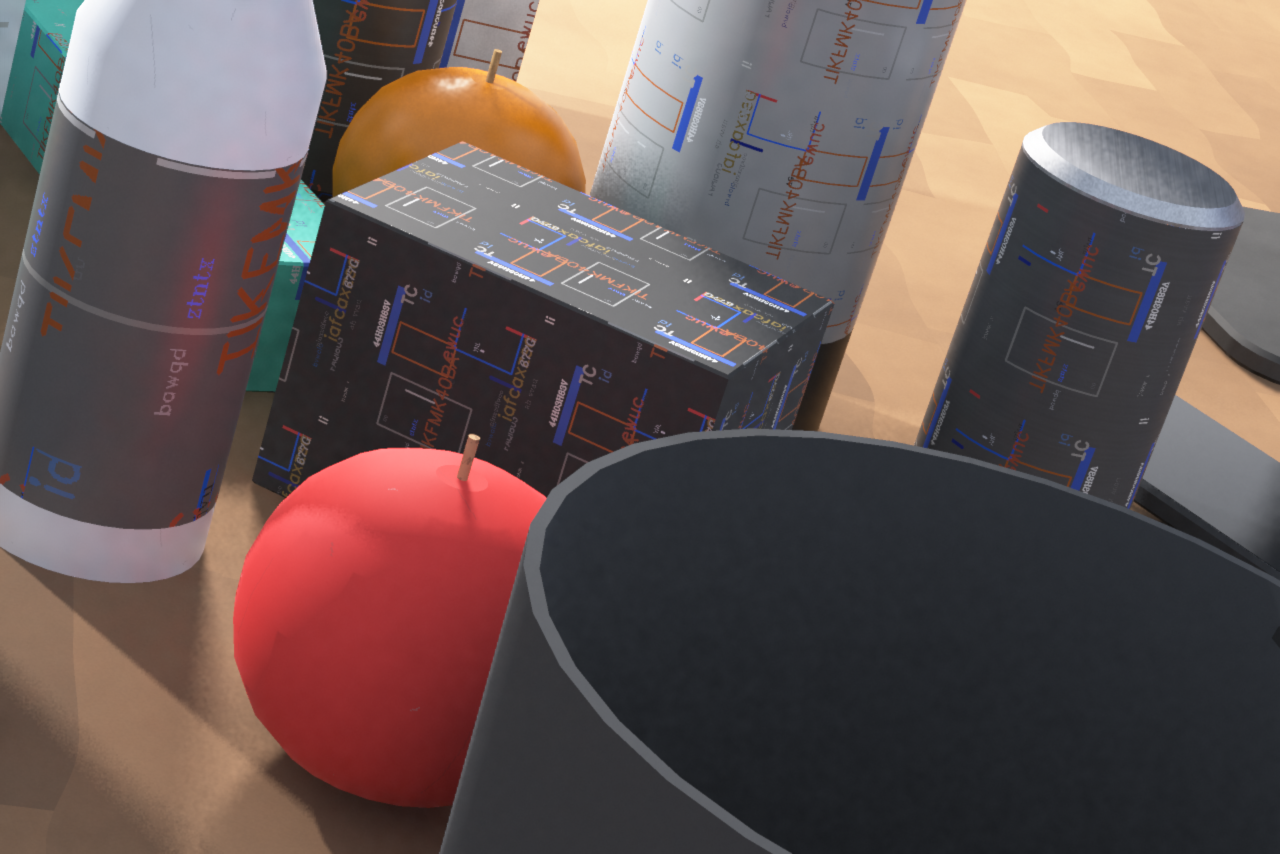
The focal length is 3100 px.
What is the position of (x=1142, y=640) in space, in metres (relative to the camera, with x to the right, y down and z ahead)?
(0.108, 0.046, 0.666)

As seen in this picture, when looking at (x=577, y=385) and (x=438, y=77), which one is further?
(x=438, y=77)

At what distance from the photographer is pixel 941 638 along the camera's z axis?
0.676 metres

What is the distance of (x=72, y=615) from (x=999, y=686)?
21.8 cm

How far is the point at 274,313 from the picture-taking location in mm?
855

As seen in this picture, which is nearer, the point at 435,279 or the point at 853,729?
the point at 853,729

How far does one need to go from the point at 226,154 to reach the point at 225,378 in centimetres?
6.1

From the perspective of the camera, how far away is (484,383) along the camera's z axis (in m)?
0.779

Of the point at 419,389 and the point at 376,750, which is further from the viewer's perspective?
the point at 419,389

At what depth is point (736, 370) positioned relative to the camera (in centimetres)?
75.8

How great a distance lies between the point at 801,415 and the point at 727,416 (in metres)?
0.159

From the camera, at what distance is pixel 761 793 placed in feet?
2.253

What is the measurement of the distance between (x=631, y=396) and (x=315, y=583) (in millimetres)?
134

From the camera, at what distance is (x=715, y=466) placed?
2.090ft

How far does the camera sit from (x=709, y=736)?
67.4 centimetres

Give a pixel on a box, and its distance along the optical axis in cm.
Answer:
(523, 329), 77.1 cm

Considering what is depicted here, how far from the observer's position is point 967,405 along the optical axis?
0.887 m

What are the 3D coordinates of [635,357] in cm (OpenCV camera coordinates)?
(-0.1, -1.7, 76.1)
